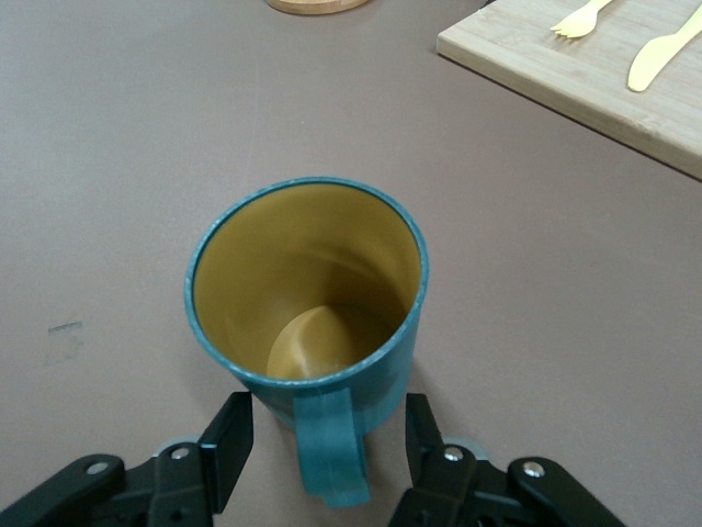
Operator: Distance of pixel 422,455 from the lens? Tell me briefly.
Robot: I'd say 12.0 cm.
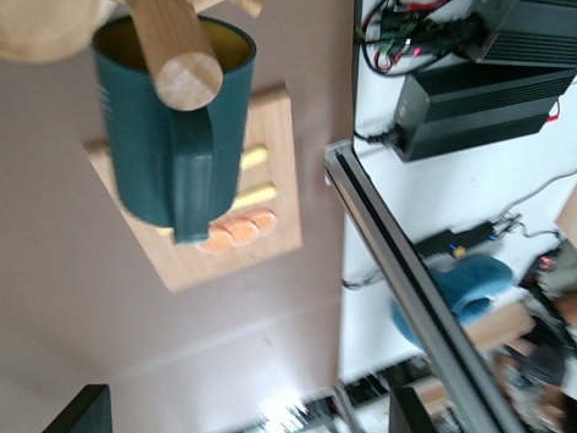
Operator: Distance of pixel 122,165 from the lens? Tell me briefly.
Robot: I'd say 20.9 cm.
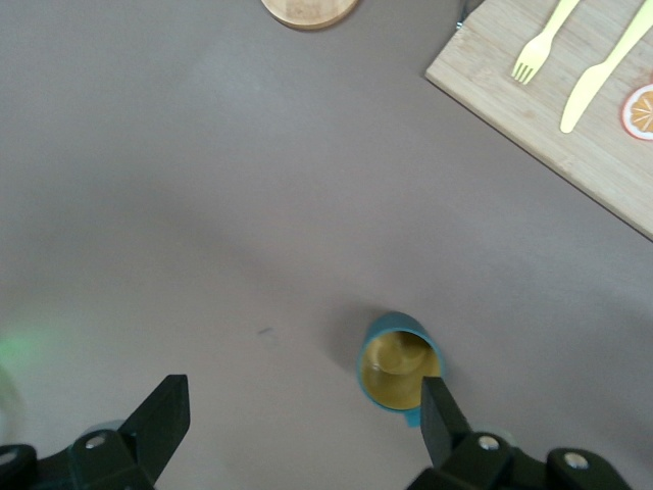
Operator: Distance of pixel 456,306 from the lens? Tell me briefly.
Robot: I'd say 46.3 cm.
